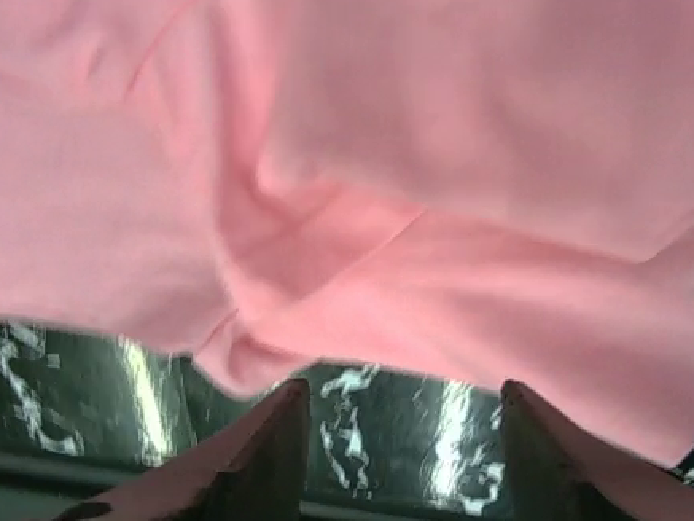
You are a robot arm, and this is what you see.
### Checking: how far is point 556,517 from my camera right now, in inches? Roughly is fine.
about 3 inches

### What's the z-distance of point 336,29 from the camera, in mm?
about 182 millimetres

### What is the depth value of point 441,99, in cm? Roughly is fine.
about 18 centimetres

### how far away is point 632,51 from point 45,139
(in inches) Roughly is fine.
about 7 inches

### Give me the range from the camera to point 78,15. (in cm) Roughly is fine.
about 20 centimetres

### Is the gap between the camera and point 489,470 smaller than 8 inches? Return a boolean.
false

